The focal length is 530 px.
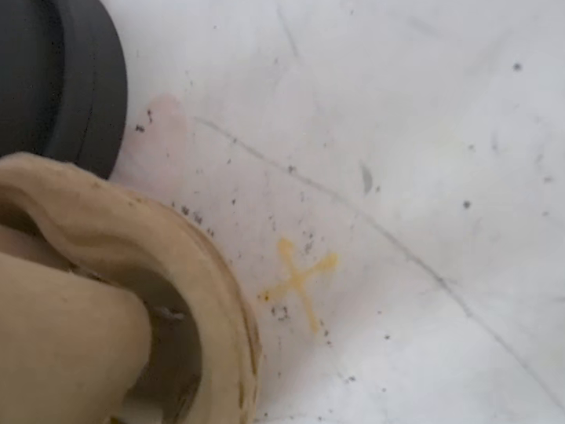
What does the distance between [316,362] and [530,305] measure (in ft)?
0.179

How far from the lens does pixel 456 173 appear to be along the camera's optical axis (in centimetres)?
14.0

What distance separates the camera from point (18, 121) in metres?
0.153

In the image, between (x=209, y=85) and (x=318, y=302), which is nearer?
(x=318, y=302)

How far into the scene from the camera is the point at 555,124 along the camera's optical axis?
0.133m

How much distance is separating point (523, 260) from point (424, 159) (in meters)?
0.033

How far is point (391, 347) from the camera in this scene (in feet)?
0.459

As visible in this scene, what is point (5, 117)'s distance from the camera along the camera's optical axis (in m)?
0.150

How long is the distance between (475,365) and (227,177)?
0.085 m

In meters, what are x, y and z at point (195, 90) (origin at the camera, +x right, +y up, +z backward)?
(-0.028, 0.033, -0.171)

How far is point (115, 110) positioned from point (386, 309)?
0.340 ft

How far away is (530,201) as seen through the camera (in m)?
0.133

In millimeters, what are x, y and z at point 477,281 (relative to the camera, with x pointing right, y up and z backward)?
(47, -17, -135)

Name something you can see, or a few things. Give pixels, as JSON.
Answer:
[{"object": "pulp carrier", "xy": [4, 371]}]

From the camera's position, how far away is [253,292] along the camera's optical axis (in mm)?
156

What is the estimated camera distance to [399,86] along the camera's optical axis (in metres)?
0.147

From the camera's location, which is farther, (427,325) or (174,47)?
(174,47)
